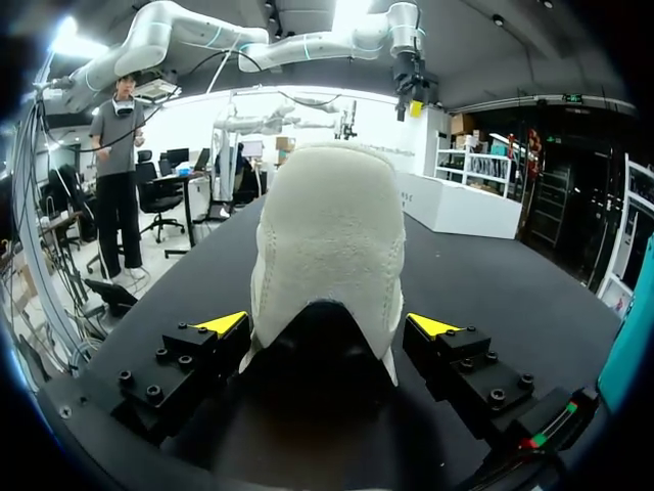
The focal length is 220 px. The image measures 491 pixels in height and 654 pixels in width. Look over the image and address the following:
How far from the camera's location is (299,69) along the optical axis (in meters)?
3.531

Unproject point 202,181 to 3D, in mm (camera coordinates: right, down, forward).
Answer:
(-1489, -708, 2185)

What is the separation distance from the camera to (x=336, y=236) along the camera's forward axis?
64 millimetres

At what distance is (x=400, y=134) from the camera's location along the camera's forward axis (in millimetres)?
4163

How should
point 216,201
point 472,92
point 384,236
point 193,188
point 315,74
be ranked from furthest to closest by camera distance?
1. point 315,74
2. point 472,92
3. point 193,188
4. point 216,201
5. point 384,236

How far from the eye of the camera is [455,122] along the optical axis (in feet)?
12.414

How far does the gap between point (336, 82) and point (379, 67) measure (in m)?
1.091

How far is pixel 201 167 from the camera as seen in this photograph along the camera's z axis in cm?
183.2

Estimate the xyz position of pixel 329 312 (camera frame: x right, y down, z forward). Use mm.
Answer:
(0, 22, 65)

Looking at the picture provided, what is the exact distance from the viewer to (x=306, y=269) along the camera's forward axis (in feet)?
0.216

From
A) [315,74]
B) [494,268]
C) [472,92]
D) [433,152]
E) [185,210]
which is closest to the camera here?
[494,268]

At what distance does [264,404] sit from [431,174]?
207.43 inches

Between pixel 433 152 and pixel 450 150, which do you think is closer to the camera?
pixel 450 150

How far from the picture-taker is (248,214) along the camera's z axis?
0.431m

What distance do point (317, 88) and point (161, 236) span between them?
403.5cm

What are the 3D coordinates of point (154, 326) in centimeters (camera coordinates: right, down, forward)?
(-13.7, 6.7, 11.9)

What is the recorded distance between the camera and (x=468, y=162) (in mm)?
3255

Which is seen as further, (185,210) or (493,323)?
(185,210)

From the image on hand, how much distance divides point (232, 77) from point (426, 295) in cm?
540.1

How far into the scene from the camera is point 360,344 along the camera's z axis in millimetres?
68

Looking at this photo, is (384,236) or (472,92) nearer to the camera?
(384,236)

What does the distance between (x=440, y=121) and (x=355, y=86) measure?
2.164 m

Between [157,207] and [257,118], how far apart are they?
1.575 meters
